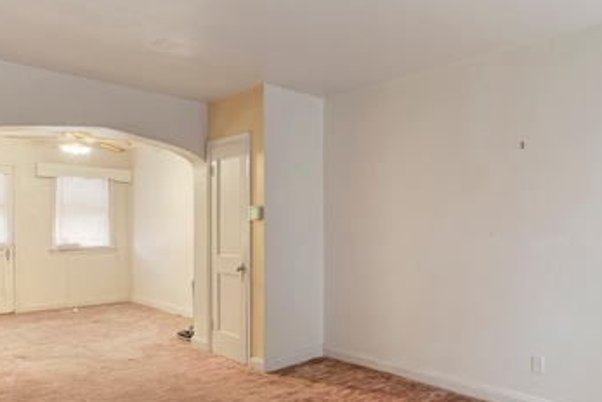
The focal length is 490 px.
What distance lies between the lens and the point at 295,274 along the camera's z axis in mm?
4843

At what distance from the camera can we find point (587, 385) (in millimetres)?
2936

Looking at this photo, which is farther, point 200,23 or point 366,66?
point 366,66

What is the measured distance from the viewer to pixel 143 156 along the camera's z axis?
349 inches

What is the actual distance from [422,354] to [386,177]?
63.4 inches

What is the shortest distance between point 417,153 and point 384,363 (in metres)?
1.94

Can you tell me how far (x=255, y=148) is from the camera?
4783 mm

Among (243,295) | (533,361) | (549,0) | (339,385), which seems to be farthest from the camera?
(243,295)

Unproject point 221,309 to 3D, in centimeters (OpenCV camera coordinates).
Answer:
(-78, 113, 517)

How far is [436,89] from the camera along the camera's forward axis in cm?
402

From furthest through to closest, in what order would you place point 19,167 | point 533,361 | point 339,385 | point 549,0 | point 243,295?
1. point 19,167
2. point 243,295
3. point 339,385
4. point 533,361
5. point 549,0

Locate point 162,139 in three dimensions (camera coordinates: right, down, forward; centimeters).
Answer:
(-131, -59, 513)

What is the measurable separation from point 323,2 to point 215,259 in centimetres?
309

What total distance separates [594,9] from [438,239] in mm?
1997

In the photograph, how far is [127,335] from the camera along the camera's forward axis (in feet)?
20.7

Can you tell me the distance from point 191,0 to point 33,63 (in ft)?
6.52

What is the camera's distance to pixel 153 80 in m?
4.66

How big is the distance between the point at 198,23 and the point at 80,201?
623 centimetres

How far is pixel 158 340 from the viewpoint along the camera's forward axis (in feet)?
19.6

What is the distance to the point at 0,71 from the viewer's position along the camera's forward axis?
436 cm

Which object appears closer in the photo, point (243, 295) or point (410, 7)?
point (410, 7)

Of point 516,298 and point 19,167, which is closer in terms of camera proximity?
point 516,298

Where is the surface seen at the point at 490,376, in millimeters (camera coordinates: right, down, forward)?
(1462, 1360, 3516)
